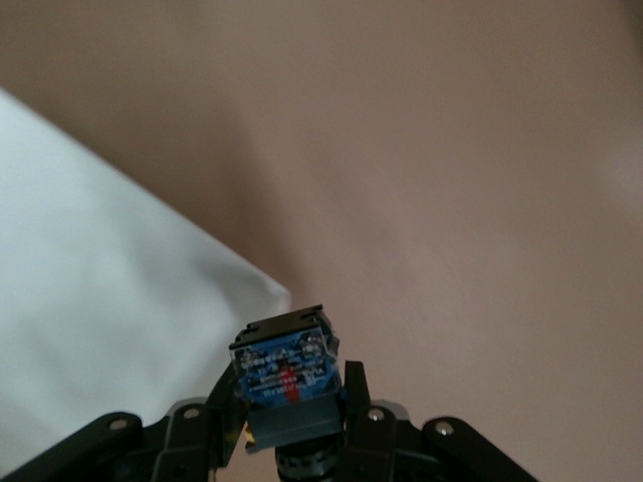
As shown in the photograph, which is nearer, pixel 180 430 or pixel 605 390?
pixel 180 430

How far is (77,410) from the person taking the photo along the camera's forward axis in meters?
0.280

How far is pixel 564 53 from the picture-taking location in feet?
1.333

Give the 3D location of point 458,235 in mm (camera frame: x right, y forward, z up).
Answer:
(143, 412, 8)

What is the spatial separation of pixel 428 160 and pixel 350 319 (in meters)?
0.188

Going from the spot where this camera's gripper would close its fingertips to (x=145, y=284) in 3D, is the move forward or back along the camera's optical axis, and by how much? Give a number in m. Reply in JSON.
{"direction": "forward", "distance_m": 0.114}

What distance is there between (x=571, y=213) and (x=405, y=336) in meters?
0.221

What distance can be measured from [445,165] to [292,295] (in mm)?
212

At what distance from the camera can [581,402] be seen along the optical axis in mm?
419

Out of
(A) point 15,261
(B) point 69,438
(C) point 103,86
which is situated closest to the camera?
(B) point 69,438

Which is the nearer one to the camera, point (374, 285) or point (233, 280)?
point (233, 280)

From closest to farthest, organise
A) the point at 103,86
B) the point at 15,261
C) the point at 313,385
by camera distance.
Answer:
the point at 313,385 → the point at 15,261 → the point at 103,86

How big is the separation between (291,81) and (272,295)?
0.764 ft

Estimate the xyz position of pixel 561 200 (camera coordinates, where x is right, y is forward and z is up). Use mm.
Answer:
(253, 411, 45)

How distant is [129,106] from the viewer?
404 millimetres

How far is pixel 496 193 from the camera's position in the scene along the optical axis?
0.410 metres

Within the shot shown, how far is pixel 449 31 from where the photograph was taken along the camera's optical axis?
0.405 metres

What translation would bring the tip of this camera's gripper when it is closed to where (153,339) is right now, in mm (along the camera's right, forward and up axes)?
(-113, 117, -11)

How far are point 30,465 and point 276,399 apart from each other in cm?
6.8

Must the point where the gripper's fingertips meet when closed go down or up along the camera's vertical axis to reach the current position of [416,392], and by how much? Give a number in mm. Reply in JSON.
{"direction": "down", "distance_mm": 102}

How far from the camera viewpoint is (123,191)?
271 mm

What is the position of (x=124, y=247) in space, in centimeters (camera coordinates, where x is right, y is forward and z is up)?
(-14.2, 27.5, -0.4)

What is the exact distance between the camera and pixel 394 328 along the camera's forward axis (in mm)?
415

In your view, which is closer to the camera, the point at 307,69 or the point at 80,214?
the point at 80,214

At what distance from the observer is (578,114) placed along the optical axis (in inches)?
16.07

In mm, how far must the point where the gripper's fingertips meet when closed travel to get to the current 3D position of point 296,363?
33

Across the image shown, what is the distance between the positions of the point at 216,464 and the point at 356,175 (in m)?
0.330
